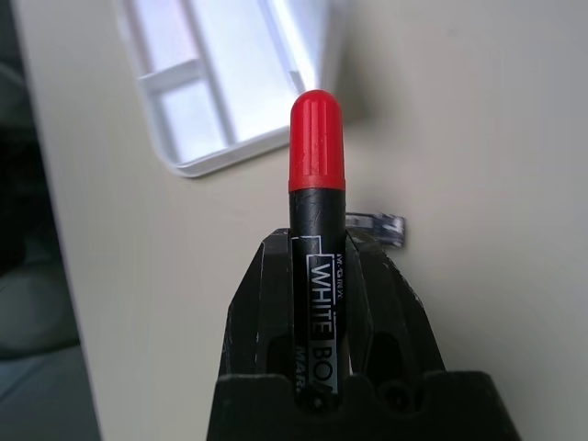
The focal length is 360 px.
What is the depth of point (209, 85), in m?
0.217
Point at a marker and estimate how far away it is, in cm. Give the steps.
Position in the image: (317, 148)
Endpoints: (292, 242), (344, 241)
Apparent span = √((344 - 292)² + (242 - 241)²) = 52 px
Physical span ≈ 1.6 cm
Depth = focal length · physical span / apparent span = 360 · 1.6 / 52 = 11.1 cm
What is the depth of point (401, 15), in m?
0.213
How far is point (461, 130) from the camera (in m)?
0.197
